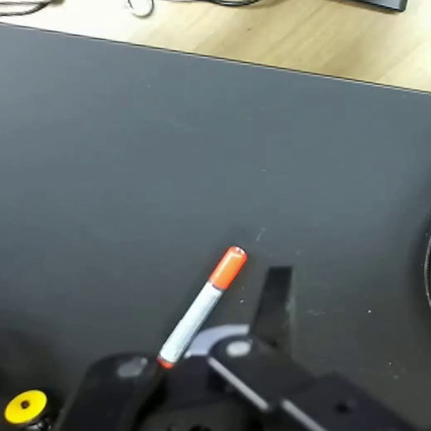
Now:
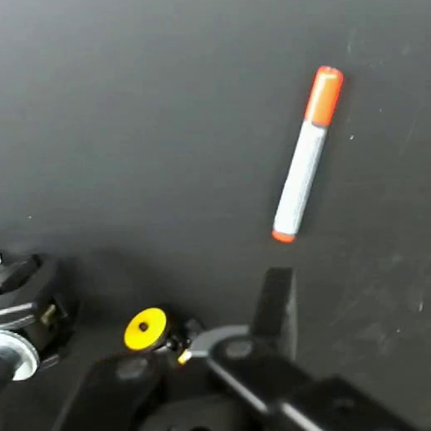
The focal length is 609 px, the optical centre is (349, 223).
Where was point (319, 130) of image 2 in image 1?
[217, 291]
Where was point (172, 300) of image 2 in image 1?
[57, 386]
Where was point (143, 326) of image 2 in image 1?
[24, 404]
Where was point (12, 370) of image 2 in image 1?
out of view
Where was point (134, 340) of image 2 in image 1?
[13, 414]
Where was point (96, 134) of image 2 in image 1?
[46, 244]
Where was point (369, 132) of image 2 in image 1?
[255, 301]
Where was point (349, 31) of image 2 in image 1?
[260, 227]
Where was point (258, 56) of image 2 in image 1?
[189, 225]
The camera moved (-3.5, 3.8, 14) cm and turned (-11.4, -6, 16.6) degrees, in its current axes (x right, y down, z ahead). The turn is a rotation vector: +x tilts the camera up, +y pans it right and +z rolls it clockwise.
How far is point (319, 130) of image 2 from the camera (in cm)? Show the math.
Match in image 1: (217, 291)
Lens distortion: small
Corrected for the turn = (217, 291) rotated by (11.4, 6, -16.6) degrees = (290, 196)
Disparity in y = 196 - 130 = 66 px
Pixels from centre = 196 - 223 = -27 px
Depth = (focal length × move down - pixels from centre × move ahead) / disparity = (609 × 3.8 - (-27) × 14) / 66 = (2314.2 - (-378)) / 66 = 2692.2 / 66 = 40.8 cm
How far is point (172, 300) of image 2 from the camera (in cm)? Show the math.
Match in image 1: (57, 386)
Lens distortion: small
Corrected for the turn = (57, 386) rotated by (11.4, 6, -16.6) degrees = (178, 320)
Disparity in y = 320 - 300 = 20 px
Pixels from centre = 320 - 223 = 97 px
Depth = (focal length × move down - pixels from centre × move ahead) / disparity = (609 × 3.8 - 97 × 14) / 20 = (2314.2 - 1358) / 20 = 956.2 / 20 = 47.8 cm
